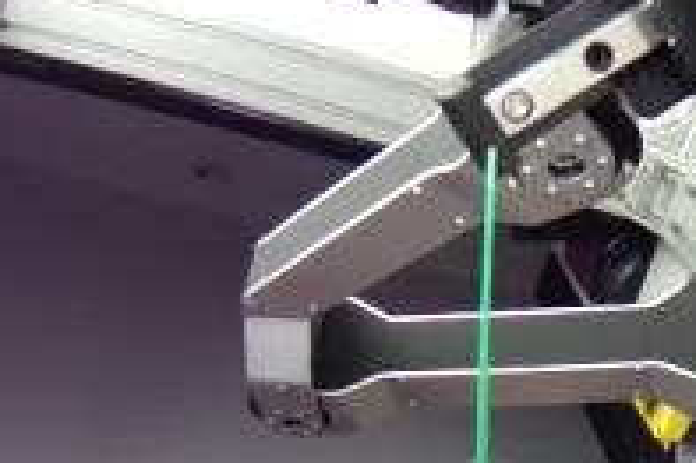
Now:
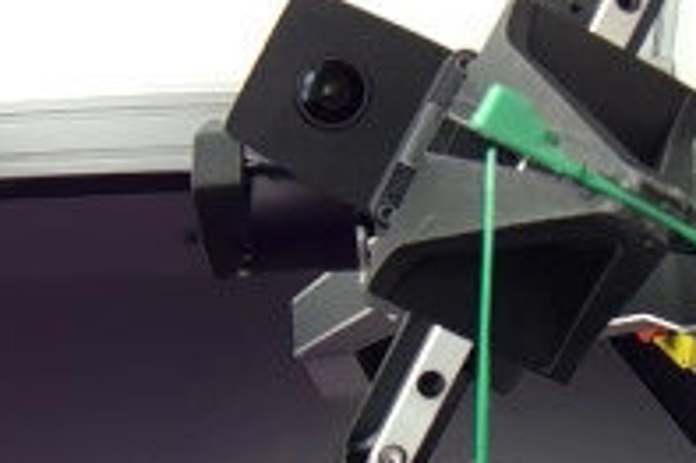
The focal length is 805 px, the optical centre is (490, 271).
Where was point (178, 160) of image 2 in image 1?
[214, 87]
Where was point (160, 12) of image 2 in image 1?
out of view
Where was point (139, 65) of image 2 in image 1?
out of view
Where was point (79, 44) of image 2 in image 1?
out of view
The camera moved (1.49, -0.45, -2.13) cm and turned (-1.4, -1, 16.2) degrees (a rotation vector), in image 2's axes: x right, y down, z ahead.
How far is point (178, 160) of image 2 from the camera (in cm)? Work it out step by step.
Same point in image 1: (214, 87)
Lens distortion: too large to triangulate
Depth ≈ 69.7 cm
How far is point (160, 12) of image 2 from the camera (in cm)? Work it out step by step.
Same point in image 1: out of view, so can't triangulate
Depth ≈ 68.2 cm
